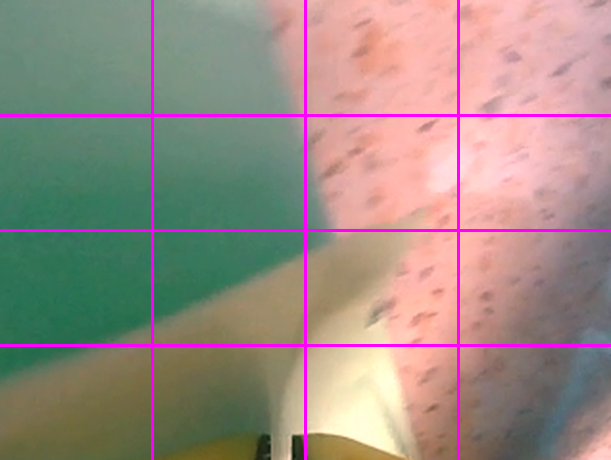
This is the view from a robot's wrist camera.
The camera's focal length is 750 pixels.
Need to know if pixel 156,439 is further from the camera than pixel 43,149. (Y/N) Y
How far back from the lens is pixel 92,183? 67 millimetres
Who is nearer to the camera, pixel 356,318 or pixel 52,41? pixel 52,41
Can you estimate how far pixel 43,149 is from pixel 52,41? 9 millimetres
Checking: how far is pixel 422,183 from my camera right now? 97 millimetres
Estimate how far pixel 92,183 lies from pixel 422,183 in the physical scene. 45 millimetres
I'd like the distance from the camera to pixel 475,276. 115 millimetres
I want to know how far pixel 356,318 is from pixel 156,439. 31 millimetres
